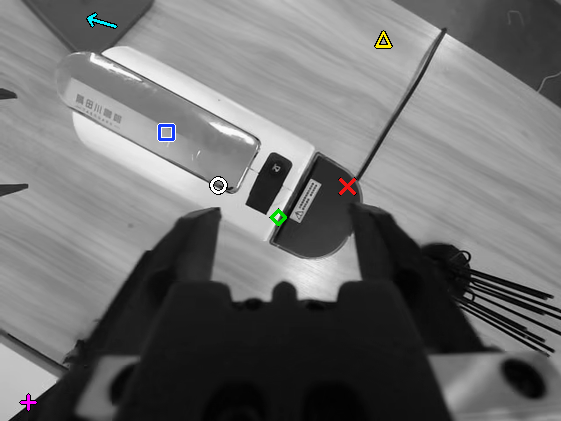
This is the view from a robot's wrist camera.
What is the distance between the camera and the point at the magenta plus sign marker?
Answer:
43.9 cm
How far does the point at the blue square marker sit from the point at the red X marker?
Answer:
16.9 cm
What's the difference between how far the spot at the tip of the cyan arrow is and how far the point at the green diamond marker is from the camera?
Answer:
18.8 cm
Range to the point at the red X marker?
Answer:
26.2 cm
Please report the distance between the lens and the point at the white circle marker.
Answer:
21.2 cm
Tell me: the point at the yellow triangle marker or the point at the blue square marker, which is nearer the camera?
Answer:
The point at the blue square marker
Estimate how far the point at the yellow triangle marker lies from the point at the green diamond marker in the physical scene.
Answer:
39.0 cm
